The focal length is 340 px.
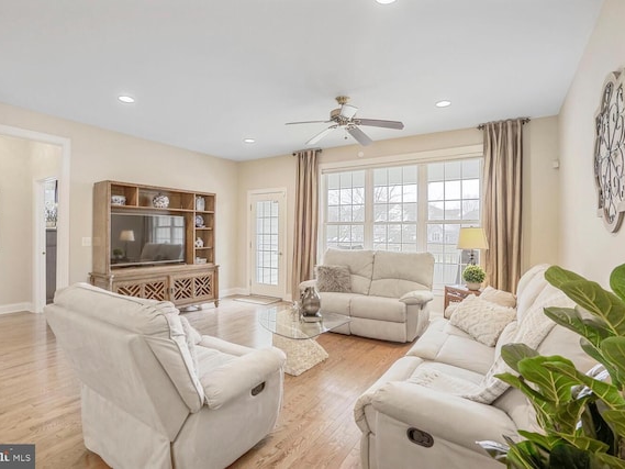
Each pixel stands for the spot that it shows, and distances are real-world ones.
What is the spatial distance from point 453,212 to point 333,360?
2846 millimetres

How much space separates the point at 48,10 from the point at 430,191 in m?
4.59

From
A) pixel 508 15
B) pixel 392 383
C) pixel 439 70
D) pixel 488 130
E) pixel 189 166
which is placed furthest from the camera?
pixel 189 166

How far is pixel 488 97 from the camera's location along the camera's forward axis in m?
3.65

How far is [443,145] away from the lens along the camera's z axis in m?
4.88

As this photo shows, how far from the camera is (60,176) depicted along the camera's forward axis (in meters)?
4.43

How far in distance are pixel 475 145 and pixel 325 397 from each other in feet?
12.5

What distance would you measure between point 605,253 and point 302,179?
14.7ft

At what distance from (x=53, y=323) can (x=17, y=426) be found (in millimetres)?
1051

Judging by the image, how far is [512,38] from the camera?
256 cm

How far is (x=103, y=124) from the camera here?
182 inches

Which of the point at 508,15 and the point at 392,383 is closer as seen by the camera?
the point at 392,383

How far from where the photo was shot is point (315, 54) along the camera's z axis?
279 centimetres

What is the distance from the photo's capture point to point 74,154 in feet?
14.8

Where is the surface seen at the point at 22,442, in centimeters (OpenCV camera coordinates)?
(-176, 126, 205)

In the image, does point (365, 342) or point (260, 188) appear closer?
point (365, 342)

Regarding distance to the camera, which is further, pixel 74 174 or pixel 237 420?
pixel 74 174

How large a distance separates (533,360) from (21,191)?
6.92 meters

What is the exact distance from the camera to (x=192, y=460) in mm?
1576

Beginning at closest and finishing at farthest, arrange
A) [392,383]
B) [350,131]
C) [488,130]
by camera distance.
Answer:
[392,383] < [350,131] < [488,130]

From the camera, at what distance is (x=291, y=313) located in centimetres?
359

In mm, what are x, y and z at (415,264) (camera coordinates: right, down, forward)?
(1371, 394, 4515)

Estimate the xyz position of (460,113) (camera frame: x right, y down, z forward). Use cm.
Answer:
(180, -147, 413)
